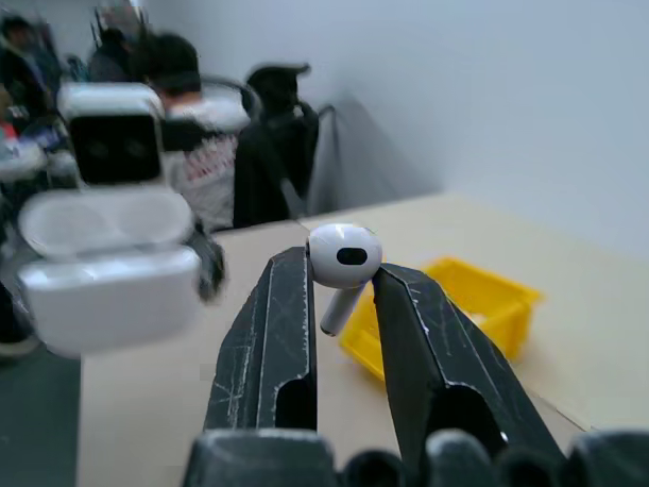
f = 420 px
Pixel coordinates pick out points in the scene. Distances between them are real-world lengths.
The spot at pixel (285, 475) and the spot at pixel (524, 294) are 42.5 centimetres apart.
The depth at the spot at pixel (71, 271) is 12.0 centimetres.
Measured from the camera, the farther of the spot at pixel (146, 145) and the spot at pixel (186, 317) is the spot at pixel (146, 145).
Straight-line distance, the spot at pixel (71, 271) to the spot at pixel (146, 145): 9.4 centimetres.
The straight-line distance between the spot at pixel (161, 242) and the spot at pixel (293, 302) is 7.8 centimetres.
